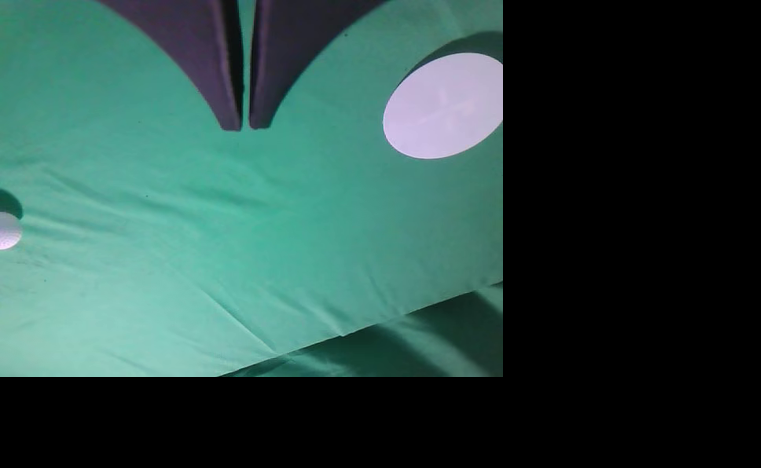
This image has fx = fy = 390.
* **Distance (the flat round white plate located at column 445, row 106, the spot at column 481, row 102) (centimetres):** 3
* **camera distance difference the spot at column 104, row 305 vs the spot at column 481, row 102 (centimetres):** 18
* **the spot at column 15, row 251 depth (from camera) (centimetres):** 46
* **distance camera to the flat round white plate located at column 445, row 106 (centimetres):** 38
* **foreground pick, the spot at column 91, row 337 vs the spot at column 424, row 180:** spot at column 424, row 180
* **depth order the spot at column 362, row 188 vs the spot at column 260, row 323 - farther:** spot at column 260, row 323
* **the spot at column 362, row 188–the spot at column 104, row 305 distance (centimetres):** 39
